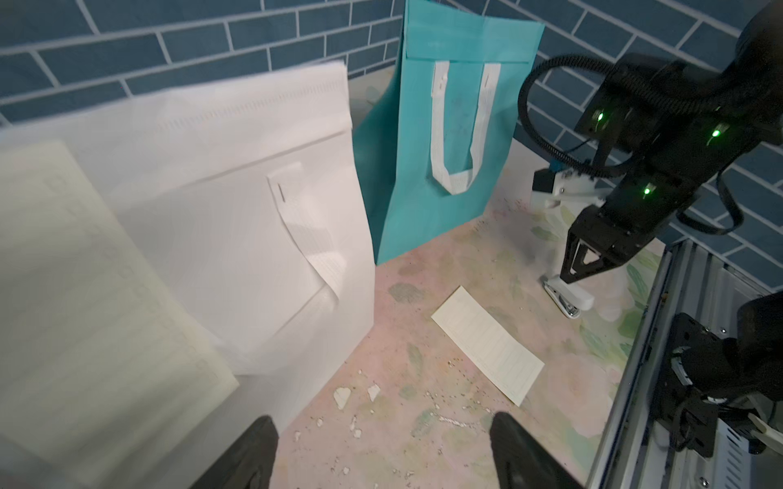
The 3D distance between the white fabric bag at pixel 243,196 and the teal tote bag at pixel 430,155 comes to 21.8 centimeters.
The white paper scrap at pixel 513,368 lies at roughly 34.8 centimeters from the camera.
